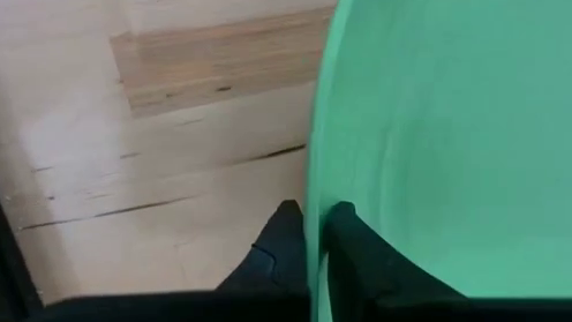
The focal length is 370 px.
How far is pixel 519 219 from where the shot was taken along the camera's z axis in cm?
11.3

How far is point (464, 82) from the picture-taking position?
102mm

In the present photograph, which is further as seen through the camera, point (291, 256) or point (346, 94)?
point (346, 94)

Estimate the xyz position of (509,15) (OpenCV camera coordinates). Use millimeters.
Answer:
(59, -38, 97)

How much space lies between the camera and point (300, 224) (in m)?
0.09

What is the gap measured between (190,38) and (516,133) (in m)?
0.10

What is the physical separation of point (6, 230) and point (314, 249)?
96 millimetres

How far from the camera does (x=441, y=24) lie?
0.321 feet

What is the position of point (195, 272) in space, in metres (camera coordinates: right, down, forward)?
(-0.029, 0.036, 0.120)

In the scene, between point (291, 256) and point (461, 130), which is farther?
point (461, 130)

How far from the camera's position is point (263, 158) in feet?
0.36

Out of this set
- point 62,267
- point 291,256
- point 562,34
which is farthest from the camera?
point 62,267

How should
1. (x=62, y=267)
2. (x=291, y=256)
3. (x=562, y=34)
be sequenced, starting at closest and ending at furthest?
1. (x=291, y=256)
2. (x=562, y=34)
3. (x=62, y=267)

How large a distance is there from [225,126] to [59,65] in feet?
0.16

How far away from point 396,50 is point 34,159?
0.356 feet

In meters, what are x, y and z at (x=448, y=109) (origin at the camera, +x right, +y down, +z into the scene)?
(0.046, -0.015, 0.104)

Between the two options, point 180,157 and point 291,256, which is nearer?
point 291,256

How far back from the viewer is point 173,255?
11.9 cm

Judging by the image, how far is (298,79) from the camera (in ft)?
0.33

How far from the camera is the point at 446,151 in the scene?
0.11 m

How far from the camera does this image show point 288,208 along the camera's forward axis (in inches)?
4.08

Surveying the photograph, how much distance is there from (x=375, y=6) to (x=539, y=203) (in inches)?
3.03
